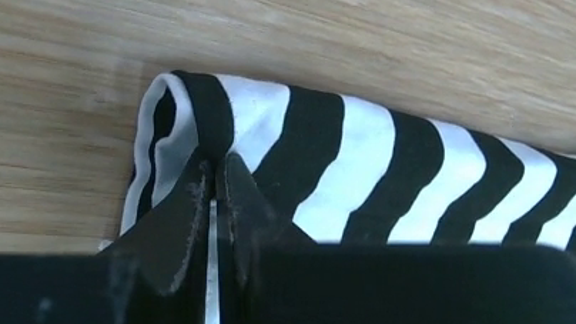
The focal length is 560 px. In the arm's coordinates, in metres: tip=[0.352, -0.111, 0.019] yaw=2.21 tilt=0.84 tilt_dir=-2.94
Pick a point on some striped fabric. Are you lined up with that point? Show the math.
Striped fabric: at (360, 170)
Where the gripper would land if it went straight down: (205, 156)
Offset right in the image ≈ 0.047 m
Offset up in the image ≈ -0.007 m
Image right, in the arm's axes = (cos(yaw), sin(yaw)) = (cos(2.21), sin(2.21)) = (-0.597, 0.803)
Image up, in the arm's axes = (-sin(yaw), cos(yaw)) = (-0.803, -0.597)
Move = offset right · image right + offset up · image up = 0.047 · (-0.597, 0.803) + (-0.007) · (-0.803, -0.597) = (-0.022, 0.042) m
Target = tip + move = (0.352, -0.111) + (-0.022, 0.042) = (0.330, -0.069) m
Distance to move = √((-0.022)² + 0.042²) = 0.047 m
Lined up (within 0.02 m)? 0.047 ≥ 0.02, so no
